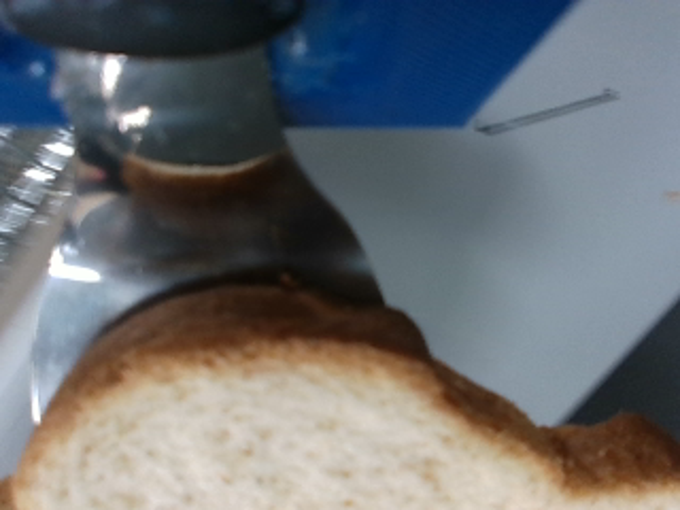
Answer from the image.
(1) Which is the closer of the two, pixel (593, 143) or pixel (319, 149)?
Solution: Pixel (319, 149)
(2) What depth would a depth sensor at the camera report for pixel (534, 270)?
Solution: 216mm
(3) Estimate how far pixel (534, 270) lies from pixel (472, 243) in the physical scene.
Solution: 28mm
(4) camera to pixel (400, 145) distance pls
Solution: 180mm
